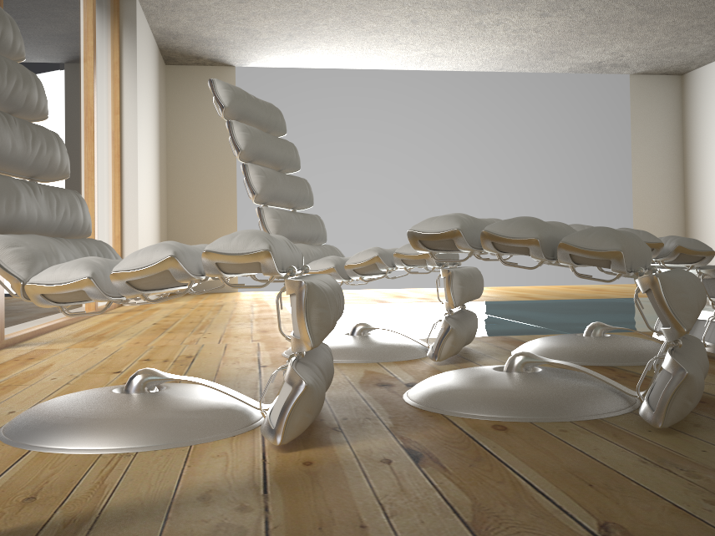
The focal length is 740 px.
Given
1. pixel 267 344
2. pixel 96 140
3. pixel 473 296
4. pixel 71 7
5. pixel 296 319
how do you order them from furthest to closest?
1. pixel 96 140
2. pixel 71 7
3. pixel 267 344
4. pixel 473 296
5. pixel 296 319

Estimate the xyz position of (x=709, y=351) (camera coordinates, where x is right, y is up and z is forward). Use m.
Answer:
(1.10, -0.26, 2.35)

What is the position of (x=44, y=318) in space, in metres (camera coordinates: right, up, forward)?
(-1.54, -0.25, 3.65)

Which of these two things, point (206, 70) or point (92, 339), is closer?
point (92, 339)

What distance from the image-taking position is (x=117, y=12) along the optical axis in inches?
225

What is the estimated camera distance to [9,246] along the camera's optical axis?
52.2 inches

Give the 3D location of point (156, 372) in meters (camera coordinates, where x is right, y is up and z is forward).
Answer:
(-0.42, -0.22, 1.57)

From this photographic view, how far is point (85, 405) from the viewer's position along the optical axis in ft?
4.80

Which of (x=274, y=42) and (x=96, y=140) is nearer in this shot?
(x=96, y=140)

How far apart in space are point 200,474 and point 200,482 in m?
0.04

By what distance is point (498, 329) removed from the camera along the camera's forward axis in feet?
11.3

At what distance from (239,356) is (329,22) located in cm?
464

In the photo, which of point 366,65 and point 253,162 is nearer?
point 253,162

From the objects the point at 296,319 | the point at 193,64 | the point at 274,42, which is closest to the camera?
the point at 296,319

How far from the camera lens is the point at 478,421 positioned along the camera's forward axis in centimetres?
153

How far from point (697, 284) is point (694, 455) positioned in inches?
20.6

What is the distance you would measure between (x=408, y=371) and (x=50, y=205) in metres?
1.12

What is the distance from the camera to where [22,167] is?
163cm

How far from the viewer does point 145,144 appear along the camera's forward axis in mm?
6238

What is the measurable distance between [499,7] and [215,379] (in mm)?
5063

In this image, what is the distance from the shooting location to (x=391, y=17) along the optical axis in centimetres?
643

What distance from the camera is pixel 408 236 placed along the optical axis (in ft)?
5.29

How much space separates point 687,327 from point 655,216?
7.88 meters
